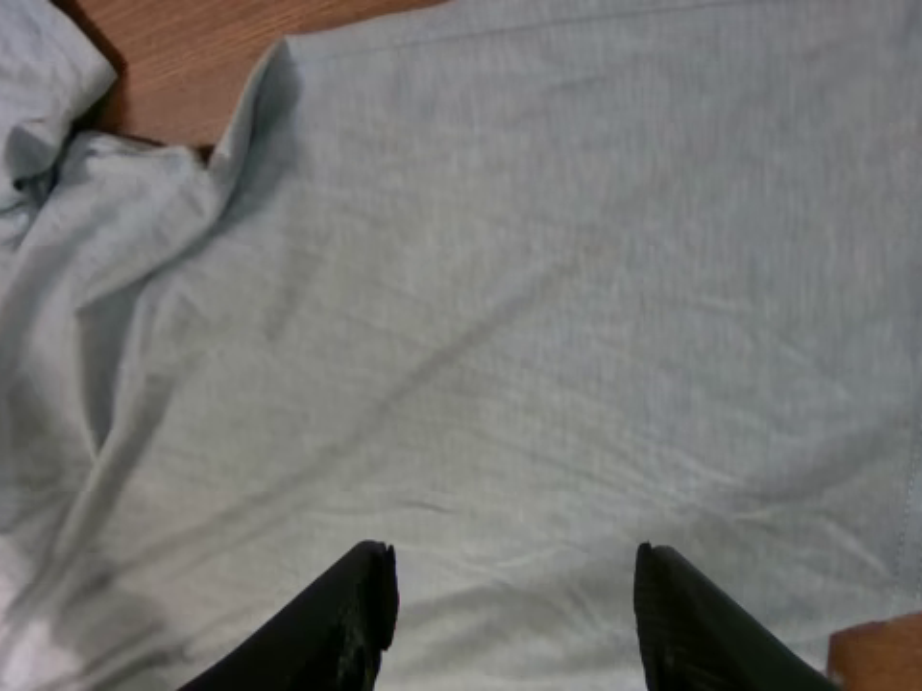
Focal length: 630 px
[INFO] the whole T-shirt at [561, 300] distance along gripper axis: 13.9 centimetres
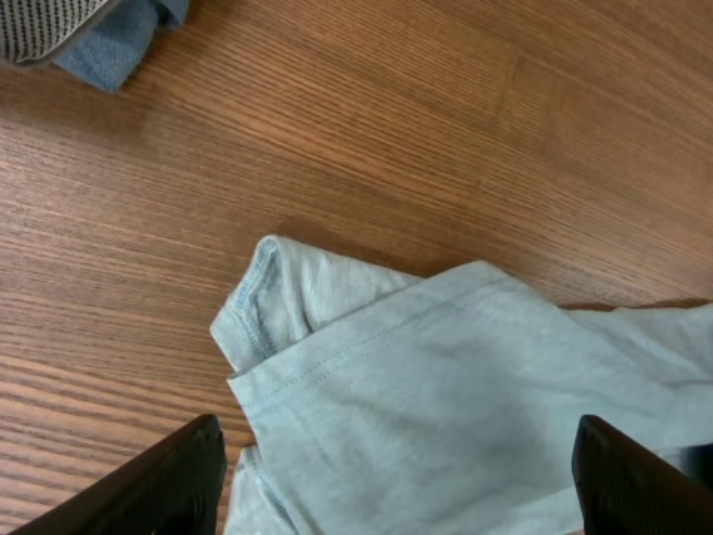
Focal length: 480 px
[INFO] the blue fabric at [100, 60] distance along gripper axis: 13.1 centimetres
